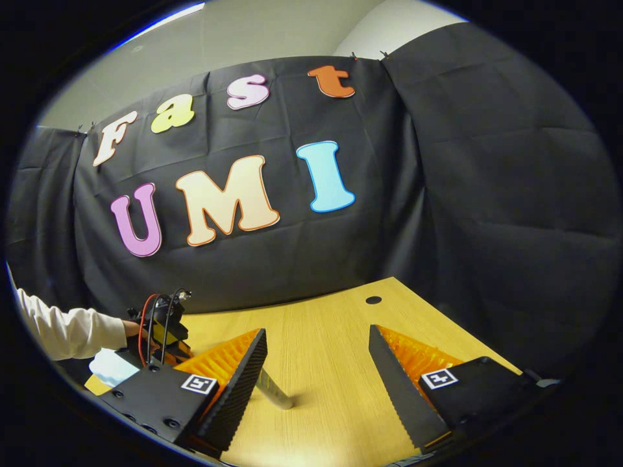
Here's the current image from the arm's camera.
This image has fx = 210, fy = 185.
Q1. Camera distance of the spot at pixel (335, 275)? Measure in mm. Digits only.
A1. 821

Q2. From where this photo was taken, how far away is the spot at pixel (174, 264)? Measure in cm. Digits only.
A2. 71.2

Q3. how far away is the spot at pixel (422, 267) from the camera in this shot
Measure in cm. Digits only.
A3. 86.9

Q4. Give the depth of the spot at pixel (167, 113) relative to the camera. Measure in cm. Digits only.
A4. 70.7

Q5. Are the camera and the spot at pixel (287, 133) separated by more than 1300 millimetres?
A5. no

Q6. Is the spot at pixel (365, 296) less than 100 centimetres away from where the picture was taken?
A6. yes

